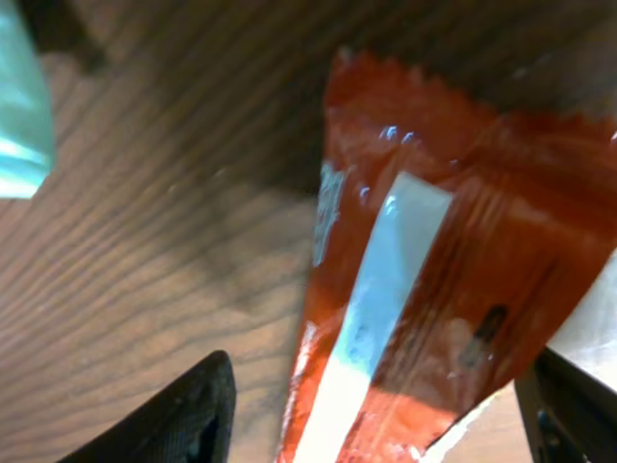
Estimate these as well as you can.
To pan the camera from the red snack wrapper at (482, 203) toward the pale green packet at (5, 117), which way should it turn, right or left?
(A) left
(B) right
A
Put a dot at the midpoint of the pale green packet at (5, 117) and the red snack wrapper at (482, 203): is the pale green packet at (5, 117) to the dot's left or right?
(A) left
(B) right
A
